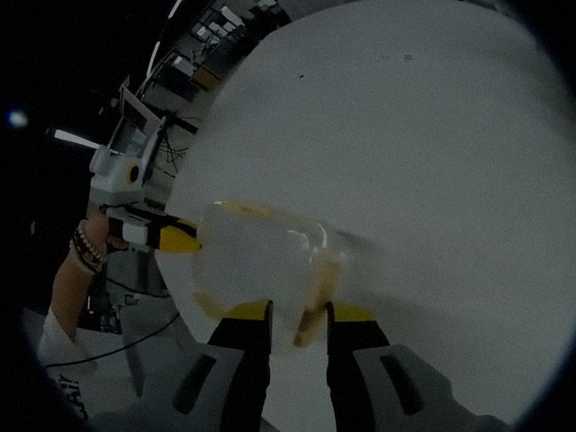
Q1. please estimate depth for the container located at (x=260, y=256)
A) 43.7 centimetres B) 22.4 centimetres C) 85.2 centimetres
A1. B

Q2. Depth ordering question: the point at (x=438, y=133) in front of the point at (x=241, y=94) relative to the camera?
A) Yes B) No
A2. A

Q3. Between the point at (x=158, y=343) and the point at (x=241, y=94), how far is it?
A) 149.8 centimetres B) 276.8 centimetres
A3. B

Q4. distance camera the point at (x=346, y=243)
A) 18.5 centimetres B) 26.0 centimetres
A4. A

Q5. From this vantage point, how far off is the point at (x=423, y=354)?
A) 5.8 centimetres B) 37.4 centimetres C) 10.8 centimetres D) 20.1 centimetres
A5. C

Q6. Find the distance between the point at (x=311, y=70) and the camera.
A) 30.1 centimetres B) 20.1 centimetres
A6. A

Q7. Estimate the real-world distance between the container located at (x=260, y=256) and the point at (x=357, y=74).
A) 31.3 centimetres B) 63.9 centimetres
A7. A

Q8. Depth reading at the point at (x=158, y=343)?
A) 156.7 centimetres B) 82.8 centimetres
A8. A

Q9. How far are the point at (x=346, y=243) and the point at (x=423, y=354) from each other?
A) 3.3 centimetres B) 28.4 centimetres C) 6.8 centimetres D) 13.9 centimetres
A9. D

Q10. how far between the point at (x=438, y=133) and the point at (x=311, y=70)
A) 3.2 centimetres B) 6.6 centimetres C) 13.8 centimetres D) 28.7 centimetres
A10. D

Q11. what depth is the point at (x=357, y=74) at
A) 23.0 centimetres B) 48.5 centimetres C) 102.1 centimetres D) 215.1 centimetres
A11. A

